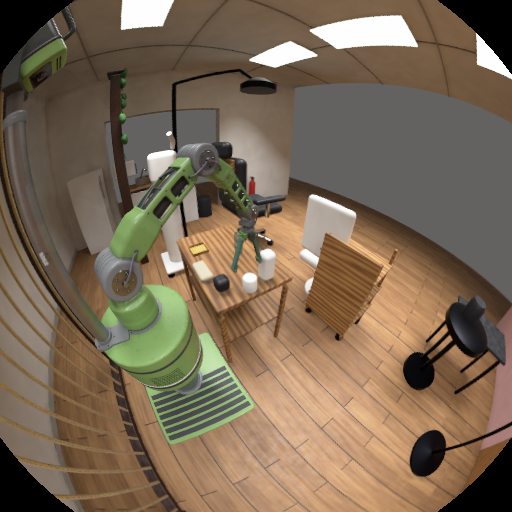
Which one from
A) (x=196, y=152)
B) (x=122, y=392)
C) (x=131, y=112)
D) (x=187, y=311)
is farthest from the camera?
(x=131, y=112)

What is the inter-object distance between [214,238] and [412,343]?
241.0 cm

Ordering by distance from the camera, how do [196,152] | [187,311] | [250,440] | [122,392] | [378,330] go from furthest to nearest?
[378,330], [122,392], [250,440], [187,311], [196,152]

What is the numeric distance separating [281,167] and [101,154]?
4285 millimetres

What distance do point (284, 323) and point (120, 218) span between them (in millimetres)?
3557

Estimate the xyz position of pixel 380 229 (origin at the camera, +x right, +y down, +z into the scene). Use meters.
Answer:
(2.948, -0.627, 3.778)

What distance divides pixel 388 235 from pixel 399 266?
1258mm

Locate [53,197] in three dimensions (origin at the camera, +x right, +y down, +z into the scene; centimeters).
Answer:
(-359.1, -103.7, 183.2)

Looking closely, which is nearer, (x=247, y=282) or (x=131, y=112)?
(x=247, y=282)

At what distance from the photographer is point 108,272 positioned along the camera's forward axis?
1.170 feet

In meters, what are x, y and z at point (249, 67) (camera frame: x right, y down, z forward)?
(-0.125, -3.613, 2.333)

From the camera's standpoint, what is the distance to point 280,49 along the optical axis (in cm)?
152.2

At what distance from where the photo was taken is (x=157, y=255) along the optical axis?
2.68m

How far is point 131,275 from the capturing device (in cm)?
41.5

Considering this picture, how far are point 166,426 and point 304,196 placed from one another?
18.757 ft

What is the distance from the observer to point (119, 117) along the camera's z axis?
1251 mm

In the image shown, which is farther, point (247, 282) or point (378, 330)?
point (378, 330)

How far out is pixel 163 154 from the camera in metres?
1.58

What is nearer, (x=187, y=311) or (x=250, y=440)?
(x=187, y=311)

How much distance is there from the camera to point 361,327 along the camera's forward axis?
67.70 inches

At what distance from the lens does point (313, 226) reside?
1613mm

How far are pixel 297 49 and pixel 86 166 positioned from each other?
3927 mm

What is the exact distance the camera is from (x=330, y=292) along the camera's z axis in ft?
4.99
